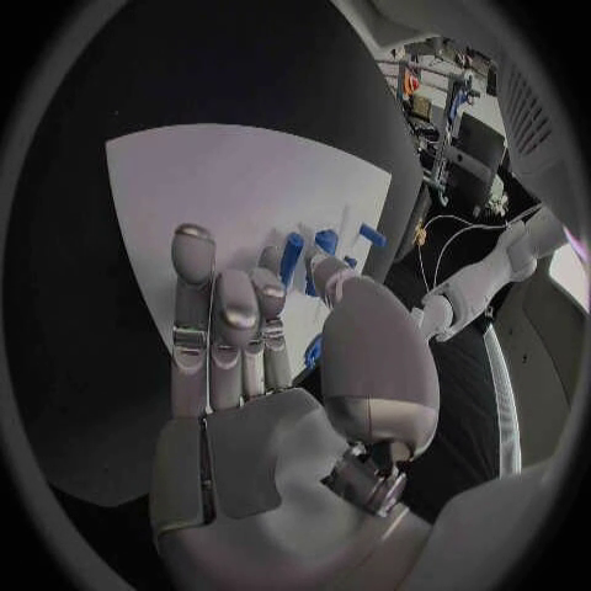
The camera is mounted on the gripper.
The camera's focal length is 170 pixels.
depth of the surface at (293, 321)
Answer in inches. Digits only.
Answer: 9.9
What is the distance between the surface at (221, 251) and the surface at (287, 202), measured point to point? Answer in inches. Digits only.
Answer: 2.7
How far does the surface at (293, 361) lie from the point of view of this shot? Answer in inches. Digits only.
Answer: 13.2
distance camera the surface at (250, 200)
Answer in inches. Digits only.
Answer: 4.6
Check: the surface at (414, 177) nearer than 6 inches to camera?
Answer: No.
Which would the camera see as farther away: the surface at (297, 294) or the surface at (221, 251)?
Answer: surface at (297, 294)
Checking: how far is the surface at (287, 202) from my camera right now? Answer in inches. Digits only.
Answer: 5.5
